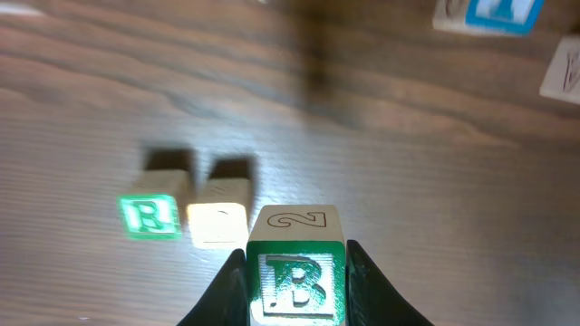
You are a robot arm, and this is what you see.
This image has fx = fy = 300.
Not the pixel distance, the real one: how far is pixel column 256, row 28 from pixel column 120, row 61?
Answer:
Somewhere around 7.6 cm.
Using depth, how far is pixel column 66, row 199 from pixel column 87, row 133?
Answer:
5.2 cm
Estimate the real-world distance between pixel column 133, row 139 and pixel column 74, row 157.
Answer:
Approximately 4.0 cm.
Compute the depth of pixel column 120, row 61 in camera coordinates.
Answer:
15.7 cm, roughly.
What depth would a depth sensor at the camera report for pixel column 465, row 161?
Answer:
18.2 cm.
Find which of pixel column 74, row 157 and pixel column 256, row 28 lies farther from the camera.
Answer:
Pixel column 74, row 157 lies farther out.
